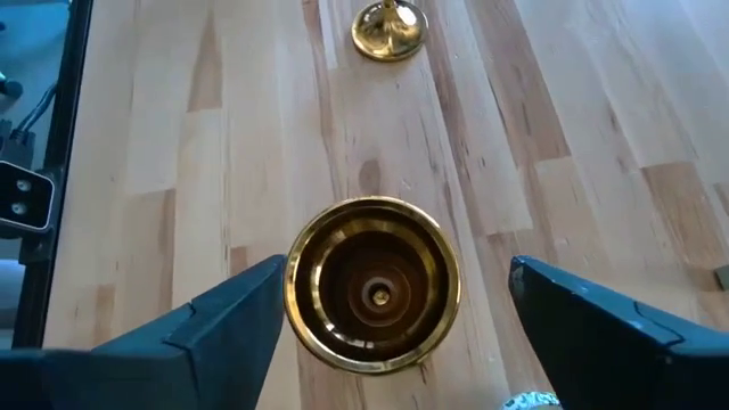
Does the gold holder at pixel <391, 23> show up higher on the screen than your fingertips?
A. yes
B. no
A
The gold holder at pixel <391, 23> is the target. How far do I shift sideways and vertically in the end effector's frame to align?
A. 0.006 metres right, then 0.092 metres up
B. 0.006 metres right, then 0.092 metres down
A
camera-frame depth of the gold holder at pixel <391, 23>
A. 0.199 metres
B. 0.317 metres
B
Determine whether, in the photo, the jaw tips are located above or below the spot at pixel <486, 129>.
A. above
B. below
B
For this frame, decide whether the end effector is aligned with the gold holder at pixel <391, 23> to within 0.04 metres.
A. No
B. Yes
A
